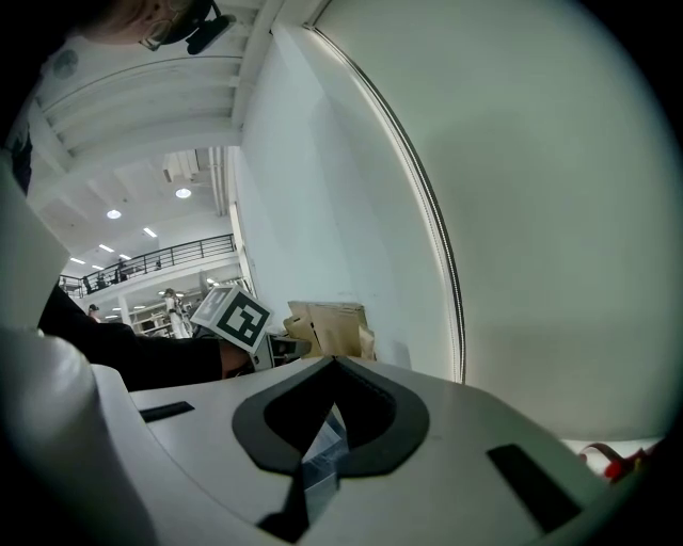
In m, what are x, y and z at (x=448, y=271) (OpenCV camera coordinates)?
(0.252, -0.008, 0.336)

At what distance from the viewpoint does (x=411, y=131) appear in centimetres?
33.1

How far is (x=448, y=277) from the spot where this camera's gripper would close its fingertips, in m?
0.349

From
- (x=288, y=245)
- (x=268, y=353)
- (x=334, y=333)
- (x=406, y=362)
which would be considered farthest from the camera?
(x=288, y=245)

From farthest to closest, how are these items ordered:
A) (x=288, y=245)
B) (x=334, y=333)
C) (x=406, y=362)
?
(x=288, y=245) → (x=334, y=333) → (x=406, y=362)

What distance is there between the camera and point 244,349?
0.543 feet

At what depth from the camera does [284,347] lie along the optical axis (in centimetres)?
22.8

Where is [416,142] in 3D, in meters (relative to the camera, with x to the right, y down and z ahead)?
(0.200, -0.351, 0.332)

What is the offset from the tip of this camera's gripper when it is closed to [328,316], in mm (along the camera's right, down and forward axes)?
(-31, 72, 369)

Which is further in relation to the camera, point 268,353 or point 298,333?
point 298,333

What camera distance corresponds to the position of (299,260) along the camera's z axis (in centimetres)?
63.7

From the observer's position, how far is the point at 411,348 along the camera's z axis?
0.269 metres

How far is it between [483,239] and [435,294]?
168mm

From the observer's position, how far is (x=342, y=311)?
40.9cm

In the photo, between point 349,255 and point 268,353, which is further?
point 349,255

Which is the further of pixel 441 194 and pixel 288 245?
pixel 288 245

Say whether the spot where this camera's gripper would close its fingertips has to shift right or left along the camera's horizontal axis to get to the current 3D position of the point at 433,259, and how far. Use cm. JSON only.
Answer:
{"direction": "right", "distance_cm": 21.4}

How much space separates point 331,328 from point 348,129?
51.5 cm

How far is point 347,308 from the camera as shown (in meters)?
0.384

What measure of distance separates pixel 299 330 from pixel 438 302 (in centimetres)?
30.2

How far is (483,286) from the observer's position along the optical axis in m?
0.303

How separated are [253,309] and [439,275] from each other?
14.49 inches

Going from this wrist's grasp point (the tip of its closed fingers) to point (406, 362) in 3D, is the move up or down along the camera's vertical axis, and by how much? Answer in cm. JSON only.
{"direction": "down", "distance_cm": 11.4}

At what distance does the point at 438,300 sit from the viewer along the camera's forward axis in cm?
32.4

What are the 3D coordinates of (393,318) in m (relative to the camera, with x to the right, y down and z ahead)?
(0.094, 0.079, 0.278)

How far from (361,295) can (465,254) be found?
0.269 metres

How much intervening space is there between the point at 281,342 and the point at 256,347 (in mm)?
51
